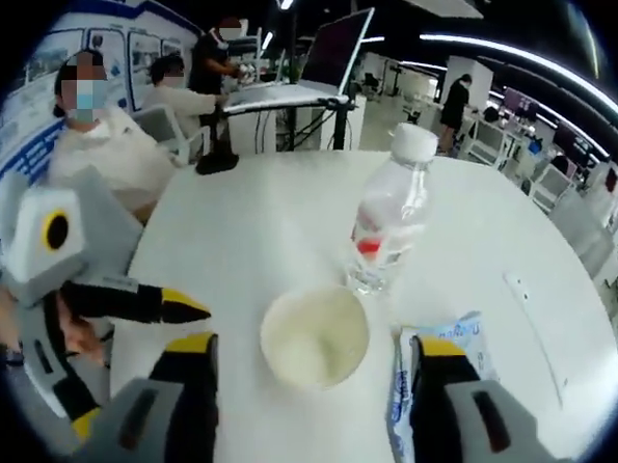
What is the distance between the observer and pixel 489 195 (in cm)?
45.8

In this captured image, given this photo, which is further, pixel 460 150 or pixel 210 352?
pixel 460 150

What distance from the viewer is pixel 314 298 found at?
0.144 m

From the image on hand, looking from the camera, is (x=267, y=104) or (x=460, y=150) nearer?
(x=267, y=104)

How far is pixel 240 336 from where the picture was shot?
18.9 cm

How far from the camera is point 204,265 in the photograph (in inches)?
9.92

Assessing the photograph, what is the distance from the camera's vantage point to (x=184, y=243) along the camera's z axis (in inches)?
10.94

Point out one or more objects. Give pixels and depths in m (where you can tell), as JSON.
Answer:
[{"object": "paper cup", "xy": [315, 336]}, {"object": "blue-and-white packet", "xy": [473, 338], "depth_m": 0.163}, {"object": "water bottle", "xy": [386, 222]}, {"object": "white table", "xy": [250, 228], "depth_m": 0.305}]

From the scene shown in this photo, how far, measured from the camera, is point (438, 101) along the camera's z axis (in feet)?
12.642

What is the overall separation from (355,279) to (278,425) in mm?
165

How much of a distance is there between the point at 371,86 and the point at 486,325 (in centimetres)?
573.0

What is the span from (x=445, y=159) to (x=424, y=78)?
16.395 feet

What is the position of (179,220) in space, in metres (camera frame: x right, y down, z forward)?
(-0.214, -0.020, 0.314)

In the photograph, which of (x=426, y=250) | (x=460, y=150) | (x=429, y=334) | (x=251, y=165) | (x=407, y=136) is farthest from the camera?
(x=460, y=150)

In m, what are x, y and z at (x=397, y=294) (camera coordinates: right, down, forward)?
(0.103, 0.073, 0.233)

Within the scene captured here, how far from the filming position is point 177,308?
0.146 meters

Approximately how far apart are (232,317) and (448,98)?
3625 millimetres

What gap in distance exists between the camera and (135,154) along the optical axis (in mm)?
524
